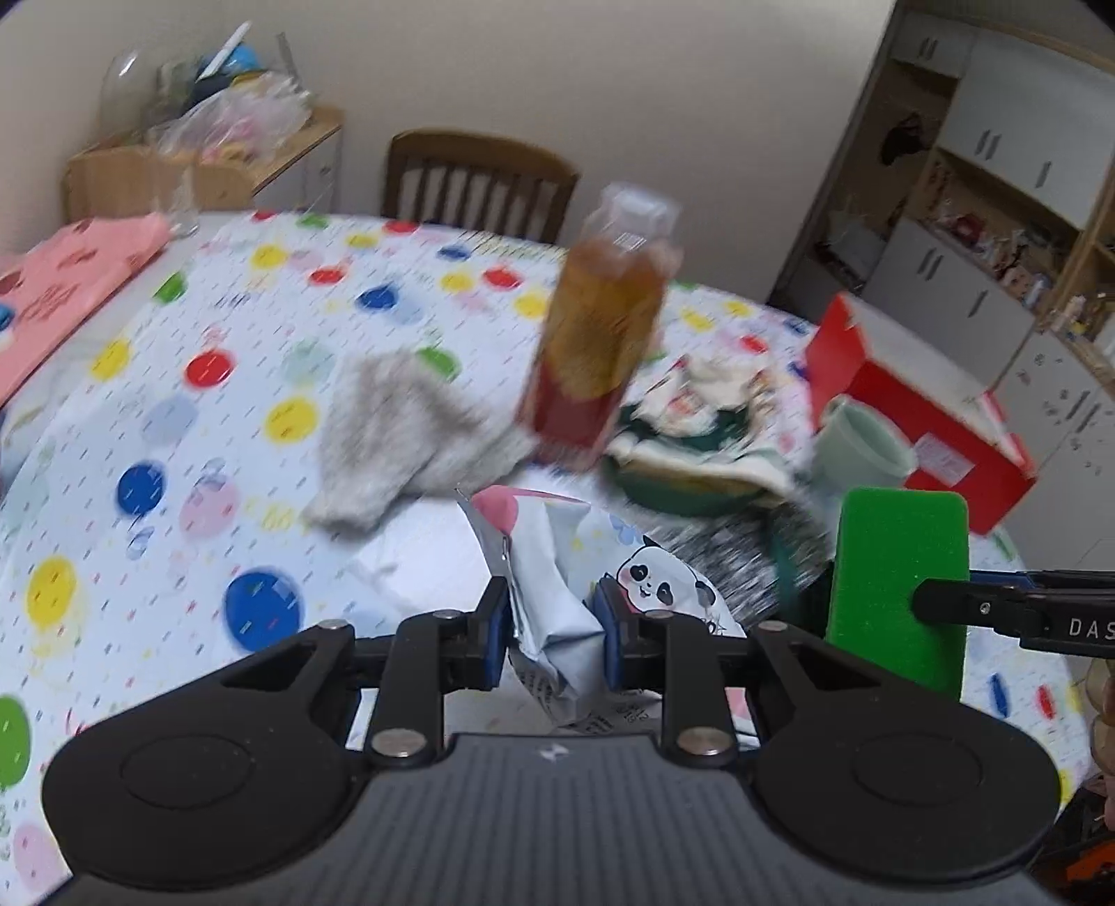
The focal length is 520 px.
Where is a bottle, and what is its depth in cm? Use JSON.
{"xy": [621, 265], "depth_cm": 26.8}
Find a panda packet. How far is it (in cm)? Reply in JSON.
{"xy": [566, 542], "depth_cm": 14.7}
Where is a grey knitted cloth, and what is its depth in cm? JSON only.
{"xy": [401, 432], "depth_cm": 28.7}
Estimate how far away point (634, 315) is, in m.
0.28
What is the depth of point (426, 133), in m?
0.99
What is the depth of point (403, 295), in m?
0.48
